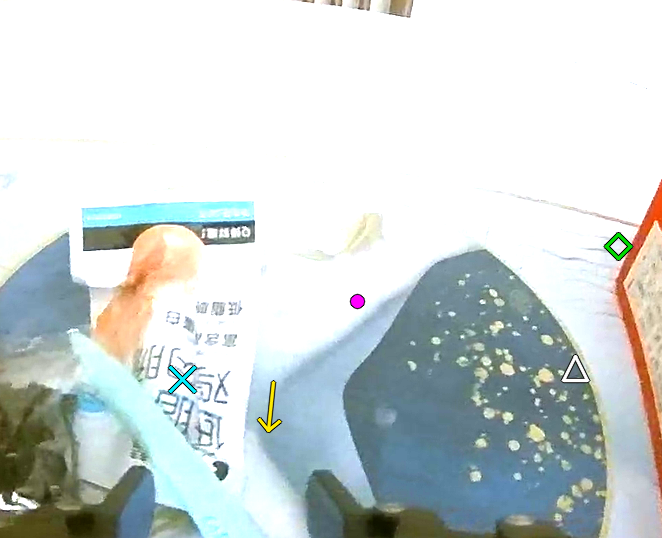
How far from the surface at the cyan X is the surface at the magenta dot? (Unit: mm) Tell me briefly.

~83 mm

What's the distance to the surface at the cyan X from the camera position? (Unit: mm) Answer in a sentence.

It's 176 mm away.

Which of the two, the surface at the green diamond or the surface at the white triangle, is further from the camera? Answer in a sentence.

The surface at the green diamond sits farther back.

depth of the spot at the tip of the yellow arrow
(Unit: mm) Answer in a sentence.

The spot at the tip of the yellow arrow sits about 183 mm away.

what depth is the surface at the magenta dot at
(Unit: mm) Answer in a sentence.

It's roughly 233 mm from the lens.

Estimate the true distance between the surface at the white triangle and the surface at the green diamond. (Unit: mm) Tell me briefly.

~107 mm

